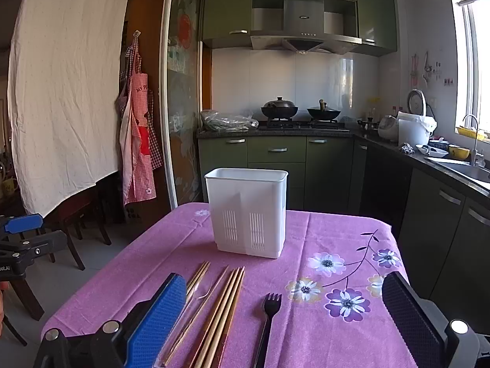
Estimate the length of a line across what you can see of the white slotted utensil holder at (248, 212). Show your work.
Physical span ≈ 16.4 cm
Edges: (242, 254), (246, 168)
Span in the image = √((246 − 242)² + (254 − 168)²) = 86 px
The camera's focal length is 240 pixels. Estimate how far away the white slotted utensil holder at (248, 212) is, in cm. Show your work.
Depth = focal length × physical span / span in the image = 240 × 16.4 / 86 = 45.8 cm
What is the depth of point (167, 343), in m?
0.266
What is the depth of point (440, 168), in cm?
86.6
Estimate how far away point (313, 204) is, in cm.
209.6
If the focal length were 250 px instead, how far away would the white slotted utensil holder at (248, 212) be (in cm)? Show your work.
Depth = focal length × physical span / span in the image = 250 × 16.4 / 86 = 47.7 cm
